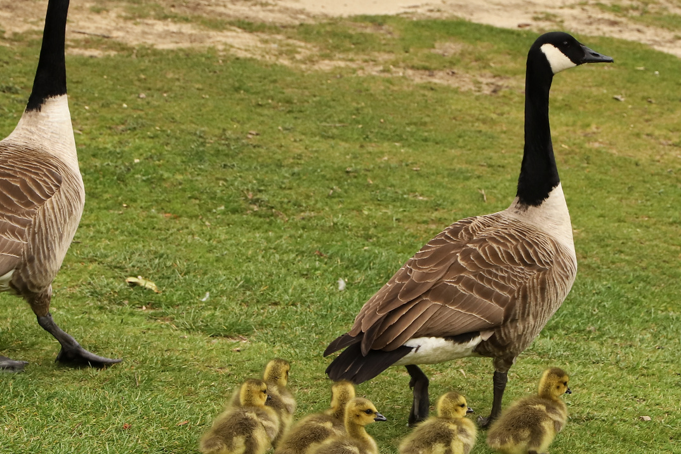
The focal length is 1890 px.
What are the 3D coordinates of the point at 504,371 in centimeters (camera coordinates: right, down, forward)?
(109, 96, 1253)

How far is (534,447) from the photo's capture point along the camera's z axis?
10.7 m

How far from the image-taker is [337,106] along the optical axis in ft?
85.8

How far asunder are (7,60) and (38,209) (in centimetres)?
1372

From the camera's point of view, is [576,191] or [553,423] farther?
[576,191]

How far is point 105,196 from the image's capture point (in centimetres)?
1941

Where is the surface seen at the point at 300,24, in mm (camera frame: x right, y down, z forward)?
(-686, -3475, 32346)

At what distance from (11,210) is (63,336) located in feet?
3.61

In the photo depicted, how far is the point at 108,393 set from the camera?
11.9 meters

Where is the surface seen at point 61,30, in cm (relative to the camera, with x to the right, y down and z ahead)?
(-215, -152, 1452)

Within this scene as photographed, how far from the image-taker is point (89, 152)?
21030 millimetres

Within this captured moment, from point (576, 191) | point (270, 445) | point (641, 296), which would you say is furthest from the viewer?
point (576, 191)

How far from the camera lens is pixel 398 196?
21256mm

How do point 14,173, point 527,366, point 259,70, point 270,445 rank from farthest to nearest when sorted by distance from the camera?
point 259,70 > point 527,366 > point 14,173 > point 270,445

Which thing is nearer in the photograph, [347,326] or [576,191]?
[347,326]

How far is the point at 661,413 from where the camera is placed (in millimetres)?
13377

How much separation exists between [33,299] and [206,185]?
26.0 ft

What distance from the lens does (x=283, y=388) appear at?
11.5 metres

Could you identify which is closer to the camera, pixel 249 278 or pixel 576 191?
pixel 249 278

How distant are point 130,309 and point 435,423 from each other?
5.55 m

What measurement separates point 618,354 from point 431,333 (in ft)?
14.6

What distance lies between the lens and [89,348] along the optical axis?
1361 centimetres

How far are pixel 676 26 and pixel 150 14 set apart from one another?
10495 mm
